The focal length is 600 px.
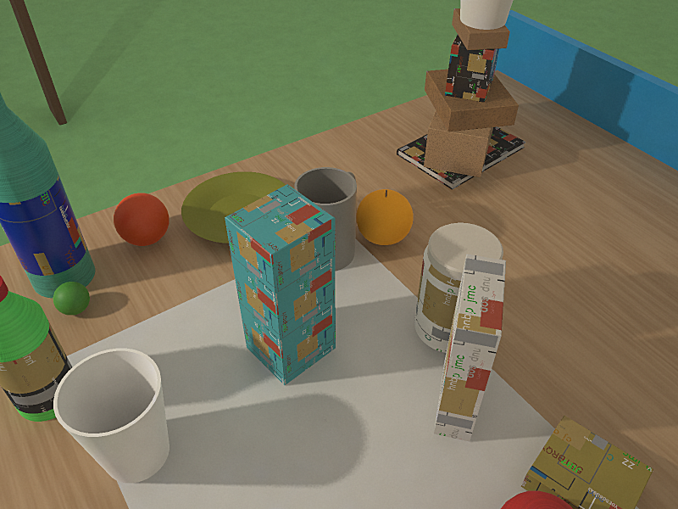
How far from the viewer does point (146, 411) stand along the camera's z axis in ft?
1.654

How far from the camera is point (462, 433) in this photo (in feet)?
1.955

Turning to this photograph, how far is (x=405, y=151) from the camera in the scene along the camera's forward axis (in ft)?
3.126

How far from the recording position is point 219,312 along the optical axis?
725 millimetres

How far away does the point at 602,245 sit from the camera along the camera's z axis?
812 millimetres

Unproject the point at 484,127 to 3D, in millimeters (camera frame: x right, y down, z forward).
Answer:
(210, -183, 873)

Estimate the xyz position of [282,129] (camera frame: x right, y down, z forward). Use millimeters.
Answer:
(-239, -530, 2557)

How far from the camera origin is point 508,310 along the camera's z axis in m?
0.729

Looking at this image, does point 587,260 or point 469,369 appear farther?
point 587,260

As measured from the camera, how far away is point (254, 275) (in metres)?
0.565

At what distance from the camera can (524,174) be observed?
0.928 m

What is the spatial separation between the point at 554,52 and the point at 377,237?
0.533 m

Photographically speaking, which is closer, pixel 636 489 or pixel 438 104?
pixel 636 489

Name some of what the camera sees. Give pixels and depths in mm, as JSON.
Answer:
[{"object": "ball", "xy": [141, 219], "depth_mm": 762}, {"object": "box", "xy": [470, 72], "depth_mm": 838}]

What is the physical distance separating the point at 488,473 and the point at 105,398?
1.225ft

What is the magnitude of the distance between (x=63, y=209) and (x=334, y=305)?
1.078ft

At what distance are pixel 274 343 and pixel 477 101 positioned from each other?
477 millimetres
